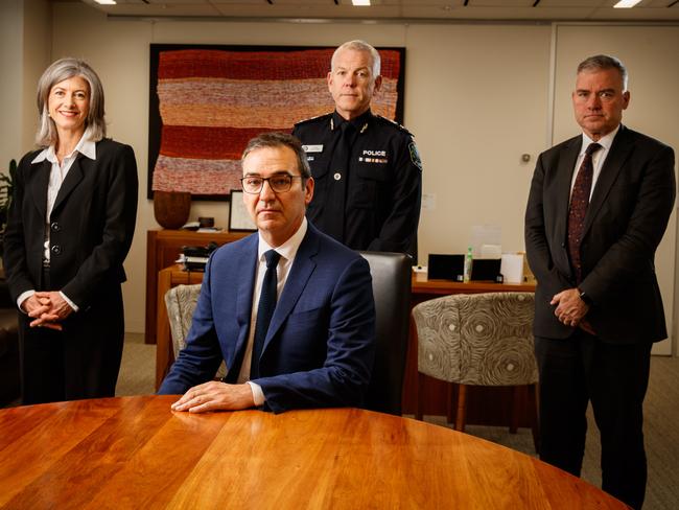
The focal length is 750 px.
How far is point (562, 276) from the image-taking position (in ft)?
8.75

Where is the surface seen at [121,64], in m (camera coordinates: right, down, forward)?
(-1.85, -1.62, 6.39)

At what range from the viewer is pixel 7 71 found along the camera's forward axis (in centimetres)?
590

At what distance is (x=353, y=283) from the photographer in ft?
5.99

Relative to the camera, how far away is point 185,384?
1861 mm

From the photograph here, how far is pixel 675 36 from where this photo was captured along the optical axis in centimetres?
605

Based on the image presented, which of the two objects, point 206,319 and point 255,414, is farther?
point 206,319

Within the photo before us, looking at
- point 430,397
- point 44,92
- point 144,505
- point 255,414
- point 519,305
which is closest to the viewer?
point 144,505

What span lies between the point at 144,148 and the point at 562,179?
4503mm

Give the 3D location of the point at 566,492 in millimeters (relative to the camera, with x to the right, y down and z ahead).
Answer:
(357, 373, 1181)

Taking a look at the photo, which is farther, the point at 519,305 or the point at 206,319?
the point at 519,305

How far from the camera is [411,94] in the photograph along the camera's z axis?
246 inches

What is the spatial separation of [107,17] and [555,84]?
3.79 meters

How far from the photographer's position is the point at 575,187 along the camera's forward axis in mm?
2670

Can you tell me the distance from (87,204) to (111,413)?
4.38ft

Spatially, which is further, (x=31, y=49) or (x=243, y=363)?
(x=31, y=49)

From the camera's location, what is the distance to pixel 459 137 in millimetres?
6258

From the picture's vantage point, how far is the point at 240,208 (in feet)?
20.2

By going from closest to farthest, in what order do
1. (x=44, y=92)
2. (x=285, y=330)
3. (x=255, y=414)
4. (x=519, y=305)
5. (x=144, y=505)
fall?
(x=144, y=505), (x=255, y=414), (x=285, y=330), (x=44, y=92), (x=519, y=305)

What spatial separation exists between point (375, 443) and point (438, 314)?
202 cm

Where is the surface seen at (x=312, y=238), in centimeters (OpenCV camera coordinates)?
(-7, -4, 193)

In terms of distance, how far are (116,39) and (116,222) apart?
13.8 ft

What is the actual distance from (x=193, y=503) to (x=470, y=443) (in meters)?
0.53
